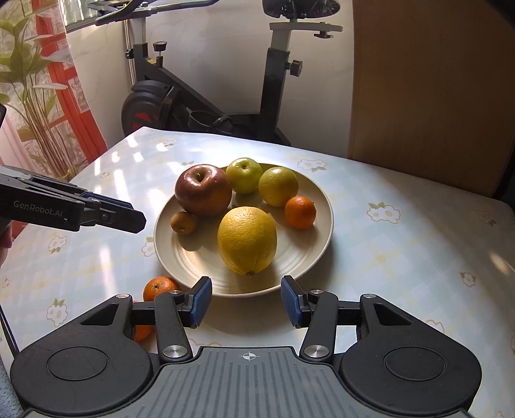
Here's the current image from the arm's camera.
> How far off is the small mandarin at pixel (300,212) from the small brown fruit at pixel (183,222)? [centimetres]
12.8
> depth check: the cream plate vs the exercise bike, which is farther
exercise bike
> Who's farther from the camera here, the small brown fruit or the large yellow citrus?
small brown fruit
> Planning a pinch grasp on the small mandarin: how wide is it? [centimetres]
3.4
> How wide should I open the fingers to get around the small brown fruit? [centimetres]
3.1
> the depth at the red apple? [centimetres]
25.6
